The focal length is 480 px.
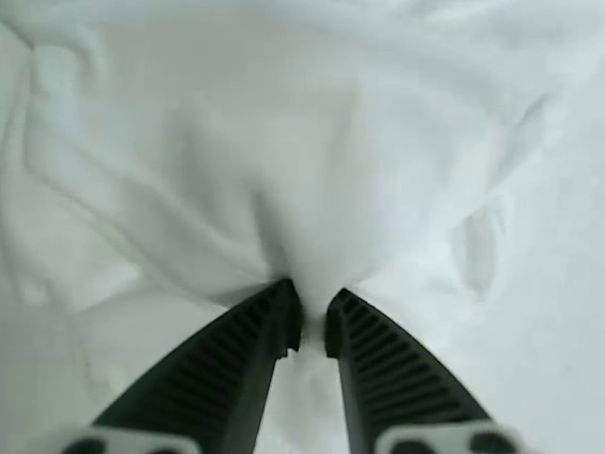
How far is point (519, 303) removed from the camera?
6.26 inches

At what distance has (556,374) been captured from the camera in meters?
0.165

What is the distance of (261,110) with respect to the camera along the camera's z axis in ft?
0.431

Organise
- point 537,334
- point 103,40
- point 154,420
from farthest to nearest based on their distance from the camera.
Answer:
point 537,334 → point 103,40 → point 154,420

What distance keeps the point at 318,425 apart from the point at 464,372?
0.052 meters

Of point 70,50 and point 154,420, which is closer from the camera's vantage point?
point 154,420

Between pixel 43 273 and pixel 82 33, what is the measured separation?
2.67 inches

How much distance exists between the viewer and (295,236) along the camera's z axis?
13.5 centimetres

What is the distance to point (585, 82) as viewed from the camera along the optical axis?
143 millimetres

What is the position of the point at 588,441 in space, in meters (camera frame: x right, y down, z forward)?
(0.101, 0.076, 0.172)

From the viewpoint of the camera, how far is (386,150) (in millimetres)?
134

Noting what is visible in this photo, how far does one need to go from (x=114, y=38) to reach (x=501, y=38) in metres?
0.107

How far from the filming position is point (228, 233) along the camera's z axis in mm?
137

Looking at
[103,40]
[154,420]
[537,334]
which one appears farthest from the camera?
[537,334]

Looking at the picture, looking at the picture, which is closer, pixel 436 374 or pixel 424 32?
pixel 436 374

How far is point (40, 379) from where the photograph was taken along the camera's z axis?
16.3 cm

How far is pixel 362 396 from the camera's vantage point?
91 millimetres

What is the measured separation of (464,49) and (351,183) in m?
0.049

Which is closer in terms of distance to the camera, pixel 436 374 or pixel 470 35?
pixel 436 374

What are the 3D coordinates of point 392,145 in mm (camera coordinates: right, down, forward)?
(25, -23, 134)

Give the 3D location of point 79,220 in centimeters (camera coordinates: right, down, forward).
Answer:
(-6.4, -0.2, 14.0)

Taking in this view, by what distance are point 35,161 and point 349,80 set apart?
0.287 ft
